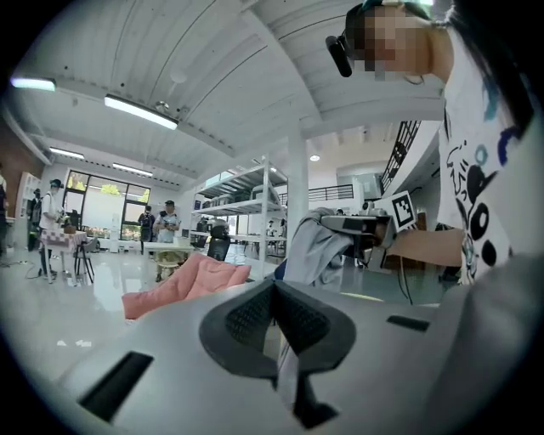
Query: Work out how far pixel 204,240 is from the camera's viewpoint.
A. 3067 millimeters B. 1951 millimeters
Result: A.
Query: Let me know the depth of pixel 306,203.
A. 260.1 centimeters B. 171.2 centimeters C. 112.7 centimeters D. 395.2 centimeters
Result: B.
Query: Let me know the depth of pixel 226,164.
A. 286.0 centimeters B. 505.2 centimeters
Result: A.
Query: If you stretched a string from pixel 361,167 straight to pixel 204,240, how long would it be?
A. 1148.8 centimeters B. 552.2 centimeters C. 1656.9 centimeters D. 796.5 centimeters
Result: D.
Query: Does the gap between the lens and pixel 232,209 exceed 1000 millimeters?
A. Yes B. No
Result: A.
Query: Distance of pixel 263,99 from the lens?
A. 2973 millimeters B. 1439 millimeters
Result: B.
